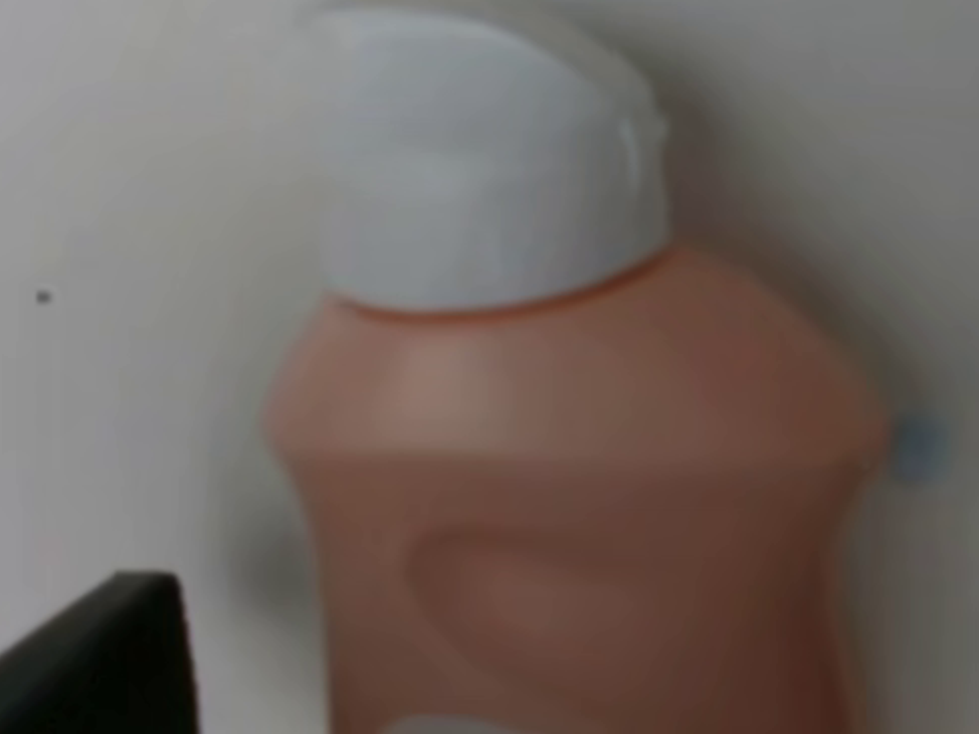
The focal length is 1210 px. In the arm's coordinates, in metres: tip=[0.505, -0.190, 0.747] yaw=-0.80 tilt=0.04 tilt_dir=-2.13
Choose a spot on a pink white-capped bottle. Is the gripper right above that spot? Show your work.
Pink white-capped bottle: pixel (579, 459)
Spot straight below the gripper: (660, 629)
Error right in the picture ≈ -0.007 m
Error up in the picture ≈ 0.023 m
Picture right, in the arm's axes = (cos(yaw), sin(yaw)) = (cos(-0.80), sin(-0.80)) = (0.697, -0.717)
Picture up, in the arm's axes = (-sin(yaw), cos(yaw)) = (0.717, 0.697)
Move = error right × picture right + error up × picture up = -0.007 × (0.697, -0.717) + 0.023 × (0.717, 0.697) = (0.012, 0.021) m
Target = tip + move = (0.505, -0.190) + (0.012, 0.021) = (0.517, -0.169) m
Distance to move = √(0.012² + 0.021²) = 0.024 m
Lined up (within 0.02 m)? 0.024 ≥ 0.02, so no
